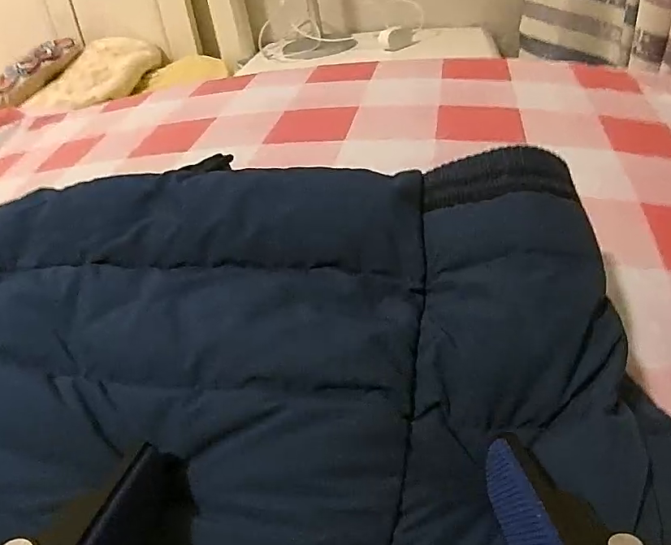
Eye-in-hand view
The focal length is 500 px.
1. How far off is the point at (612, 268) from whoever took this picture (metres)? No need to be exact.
Roughly 0.20 metres.
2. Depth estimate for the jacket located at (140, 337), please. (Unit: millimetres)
Around 137 millimetres.
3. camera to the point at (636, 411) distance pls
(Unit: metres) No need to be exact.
Its depth is about 0.12 metres.
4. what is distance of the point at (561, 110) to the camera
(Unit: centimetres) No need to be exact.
32 centimetres, roughly.
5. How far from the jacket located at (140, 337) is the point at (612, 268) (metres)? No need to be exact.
My estimate is 0.19 metres.
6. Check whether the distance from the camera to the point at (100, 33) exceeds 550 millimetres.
yes
